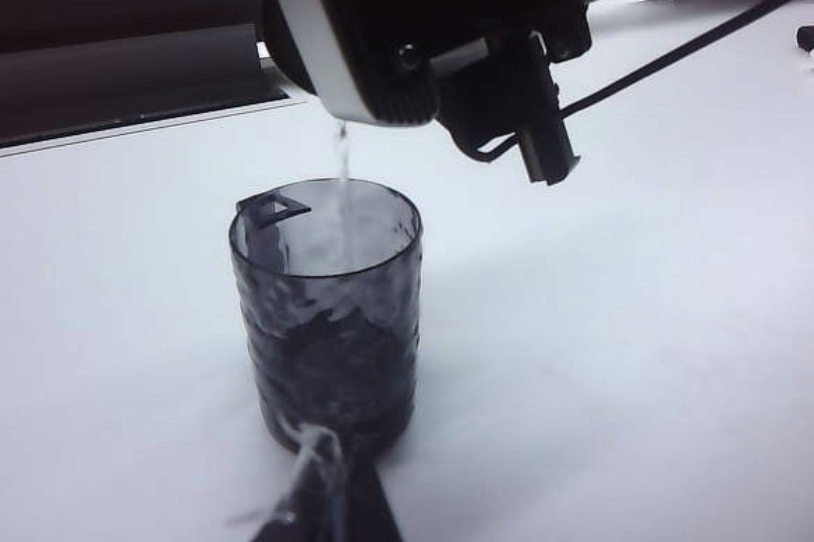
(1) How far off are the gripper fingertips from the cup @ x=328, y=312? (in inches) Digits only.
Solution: 5.3
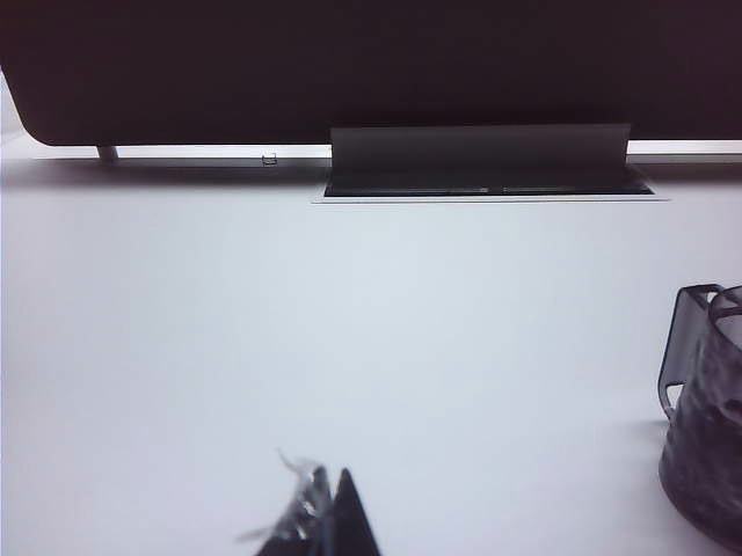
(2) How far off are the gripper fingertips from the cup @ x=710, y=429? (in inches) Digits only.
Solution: 7.9
